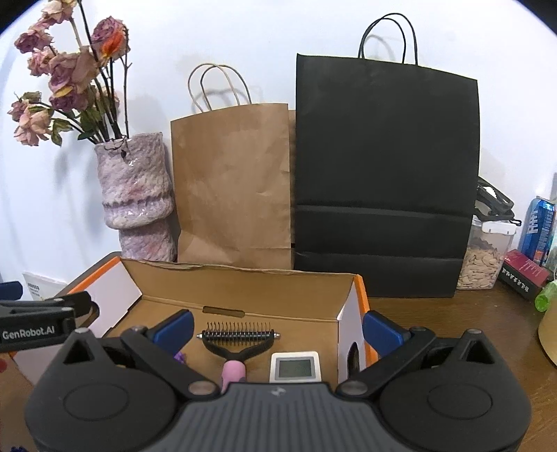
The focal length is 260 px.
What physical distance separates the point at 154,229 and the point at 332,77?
362 millimetres

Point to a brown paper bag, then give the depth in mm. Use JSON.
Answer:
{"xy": [232, 187], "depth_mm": 372}

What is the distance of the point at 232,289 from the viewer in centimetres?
31.4

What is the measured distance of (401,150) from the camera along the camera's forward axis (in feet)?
0.907

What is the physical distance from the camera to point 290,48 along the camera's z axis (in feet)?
1.069

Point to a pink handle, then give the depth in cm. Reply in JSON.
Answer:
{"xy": [234, 371], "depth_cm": 21.5}

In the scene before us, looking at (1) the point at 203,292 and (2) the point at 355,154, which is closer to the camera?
(2) the point at 355,154

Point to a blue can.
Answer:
(537, 229)

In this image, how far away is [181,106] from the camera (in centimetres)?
39.2

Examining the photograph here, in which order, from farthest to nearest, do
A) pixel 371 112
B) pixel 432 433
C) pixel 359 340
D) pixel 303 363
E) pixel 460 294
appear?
pixel 460 294, pixel 371 112, pixel 303 363, pixel 359 340, pixel 432 433

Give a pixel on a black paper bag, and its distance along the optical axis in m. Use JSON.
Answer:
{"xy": [386, 181], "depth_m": 0.295}

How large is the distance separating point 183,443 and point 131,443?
11mm

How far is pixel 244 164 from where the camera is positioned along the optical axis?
359mm

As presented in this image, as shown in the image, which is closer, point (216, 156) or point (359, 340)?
point (359, 340)

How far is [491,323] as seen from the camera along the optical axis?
10.50 inches

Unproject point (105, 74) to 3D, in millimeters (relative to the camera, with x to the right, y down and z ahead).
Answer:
(-240, -244, 231)

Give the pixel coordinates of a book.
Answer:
(525,275)

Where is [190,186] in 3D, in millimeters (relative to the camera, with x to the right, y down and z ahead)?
(-145, -106, 398)

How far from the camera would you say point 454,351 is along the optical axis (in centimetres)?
6.5

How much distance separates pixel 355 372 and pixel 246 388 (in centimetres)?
16.6

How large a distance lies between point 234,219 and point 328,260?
15.1 centimetres

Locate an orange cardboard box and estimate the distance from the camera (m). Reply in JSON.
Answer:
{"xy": [244, 292], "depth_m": 0.312}

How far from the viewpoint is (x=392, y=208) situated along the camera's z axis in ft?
1.006
